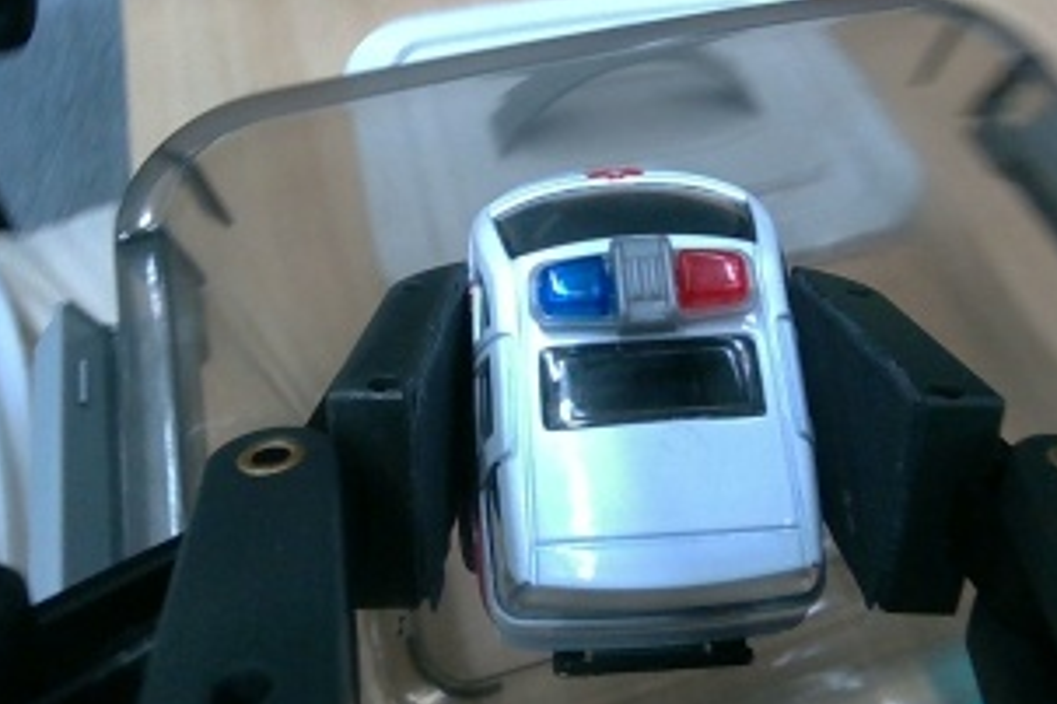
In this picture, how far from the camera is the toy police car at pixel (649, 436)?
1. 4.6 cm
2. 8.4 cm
2.
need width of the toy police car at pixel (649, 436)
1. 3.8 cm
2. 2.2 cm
1.
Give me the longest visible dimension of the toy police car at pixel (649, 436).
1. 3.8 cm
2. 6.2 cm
2.
